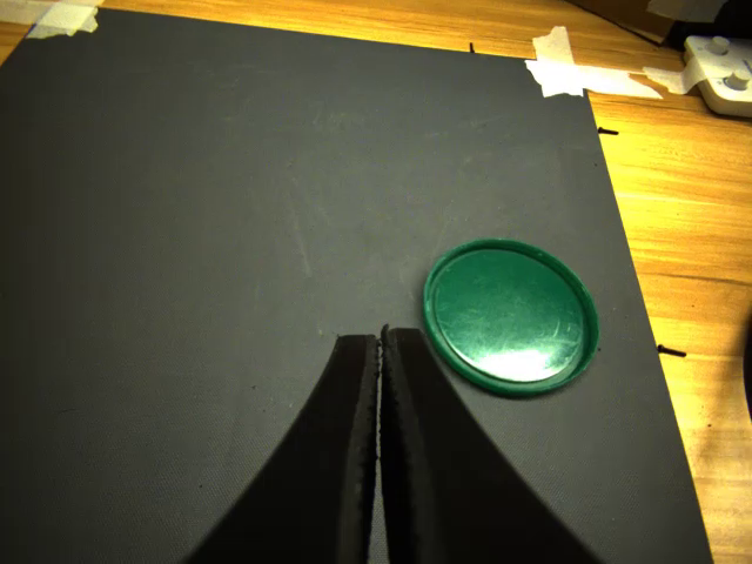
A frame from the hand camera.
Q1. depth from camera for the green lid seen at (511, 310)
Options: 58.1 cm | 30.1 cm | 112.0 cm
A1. 30.1 cm

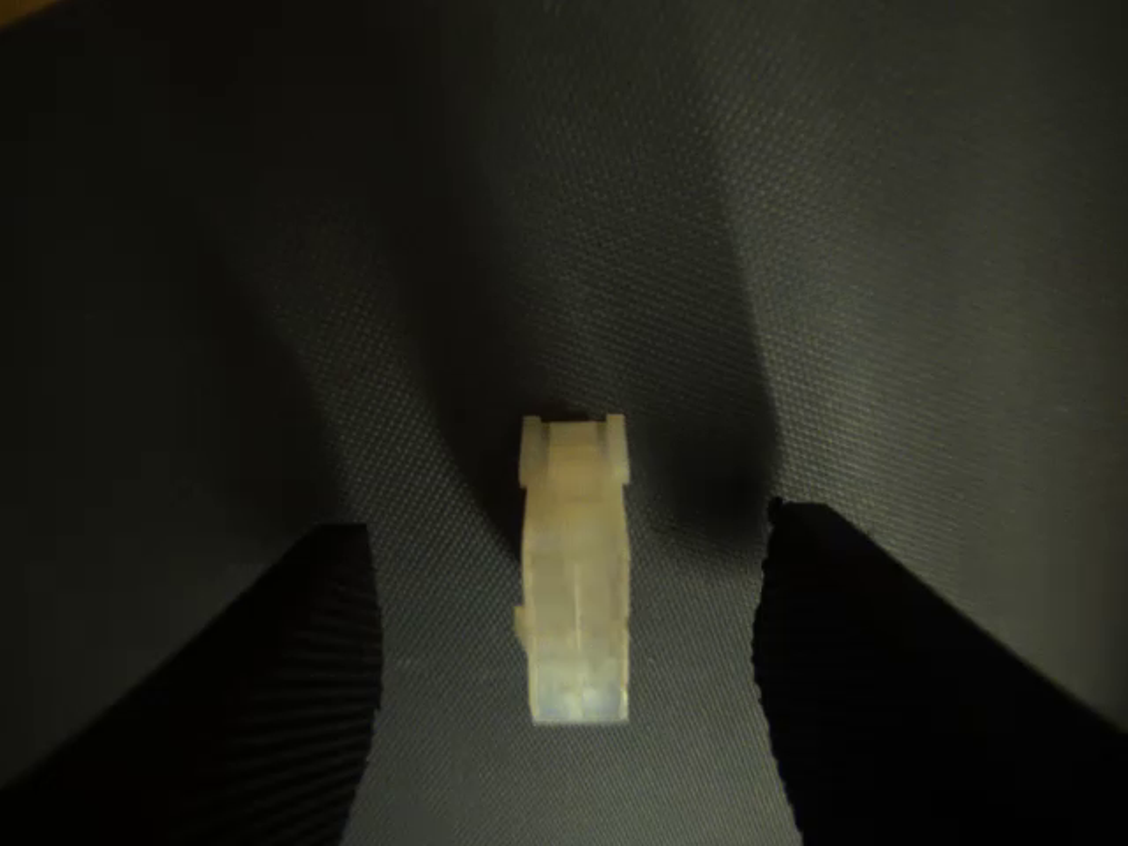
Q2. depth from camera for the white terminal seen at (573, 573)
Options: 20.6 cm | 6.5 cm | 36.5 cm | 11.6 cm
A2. 11.6 cm

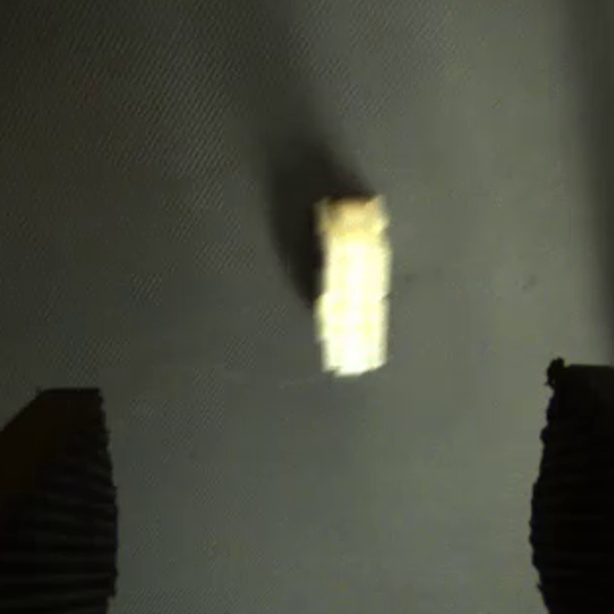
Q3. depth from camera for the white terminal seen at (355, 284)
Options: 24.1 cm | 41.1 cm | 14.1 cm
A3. 24.1 cm

